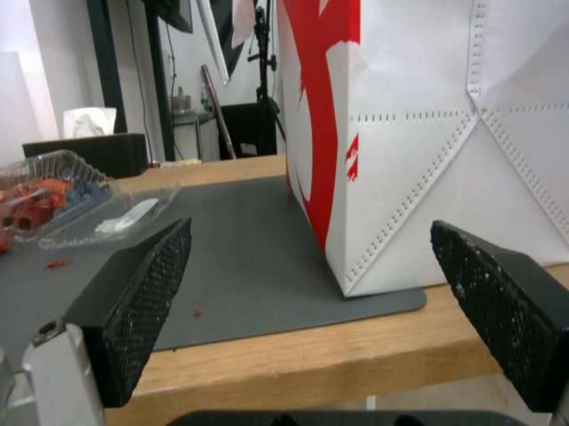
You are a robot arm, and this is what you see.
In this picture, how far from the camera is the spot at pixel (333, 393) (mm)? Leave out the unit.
177
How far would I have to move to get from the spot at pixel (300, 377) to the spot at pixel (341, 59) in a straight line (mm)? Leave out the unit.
153
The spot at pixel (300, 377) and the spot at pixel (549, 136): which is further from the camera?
spot at pixel (549, 136)
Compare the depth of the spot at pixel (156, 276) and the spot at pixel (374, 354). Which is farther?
spot at pixel (374, 354)
